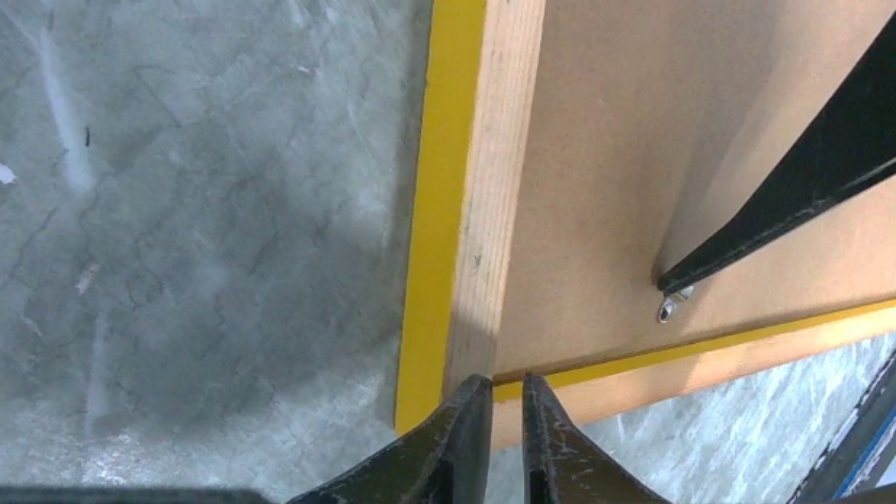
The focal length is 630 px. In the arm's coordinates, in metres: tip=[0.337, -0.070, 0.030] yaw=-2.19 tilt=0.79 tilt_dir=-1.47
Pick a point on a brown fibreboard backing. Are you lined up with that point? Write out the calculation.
Brown fibreboard backing: pixel (702, 51)
Spot straight below the gripper: (447, 346)
Offset right in the picture ~ 0.080 m
Offset up in the picture ~ 0.074 m
Picture right, in the arm's axes = (cos(yaw), sin(yaw)) = (cos(-2.19), sin(-2.19)) = (-0.580, -0.814)
Picture up, in the arm's axes = (-sin(yaw), cos(yaw)) = (0.814, -0.580)
Move = offset right * picture right + offset up * picture up = 0.080 * (-0.580, -0.814) + 0.074 * (0.814, -0.580) = (0.014, -0.108) m
Goal = tip + move = (0.337, -0.070) + (0.014, -0.108) = (0.351, -0.178) m
Distance to move = sqrt(0.014**2 + (-0.108)**2) = 0.109 m
Lined up (within 0.02 m)? 0.109 >= 0.02, so no
